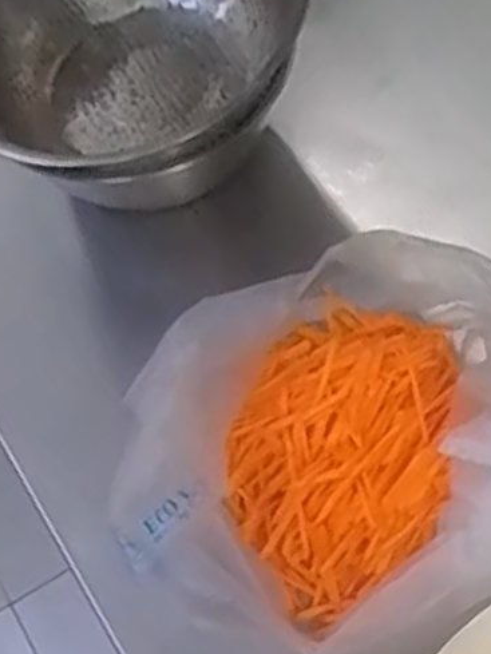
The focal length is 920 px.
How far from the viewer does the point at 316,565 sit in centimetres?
53.1

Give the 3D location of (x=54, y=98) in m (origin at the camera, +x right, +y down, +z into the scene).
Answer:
(-0.141, -0.169, 0.730)

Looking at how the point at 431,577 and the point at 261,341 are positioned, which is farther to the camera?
the point at 261,341

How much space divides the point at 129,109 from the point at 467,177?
270 mm

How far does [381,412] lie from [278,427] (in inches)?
2.48

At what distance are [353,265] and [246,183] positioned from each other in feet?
0.547

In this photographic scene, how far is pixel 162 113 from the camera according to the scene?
69.7 cm

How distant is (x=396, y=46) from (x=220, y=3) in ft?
0.458

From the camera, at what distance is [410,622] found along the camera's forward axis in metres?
0.484

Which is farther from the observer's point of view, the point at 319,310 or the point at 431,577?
the point at 319,310

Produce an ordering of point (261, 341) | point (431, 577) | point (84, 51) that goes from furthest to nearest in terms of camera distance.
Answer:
point (84, 51) → point (261, 341) → point (431, 577)

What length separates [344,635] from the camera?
0.492 metres

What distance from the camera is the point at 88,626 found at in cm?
143.4

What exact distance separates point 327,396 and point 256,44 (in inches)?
11.60

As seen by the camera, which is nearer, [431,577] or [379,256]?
[431,577]

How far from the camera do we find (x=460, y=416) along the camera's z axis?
1.593 ft

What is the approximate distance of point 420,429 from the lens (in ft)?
1.770

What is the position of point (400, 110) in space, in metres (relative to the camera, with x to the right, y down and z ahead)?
(0.122, -0.167, 0.727)

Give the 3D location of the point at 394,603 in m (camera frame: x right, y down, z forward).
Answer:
(0.081, 0.152, 0.485)

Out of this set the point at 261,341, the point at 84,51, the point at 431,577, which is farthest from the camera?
the point at 84,51

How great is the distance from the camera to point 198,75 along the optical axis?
70.5cm

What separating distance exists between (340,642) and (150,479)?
14.4cm

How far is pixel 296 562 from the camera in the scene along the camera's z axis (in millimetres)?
542
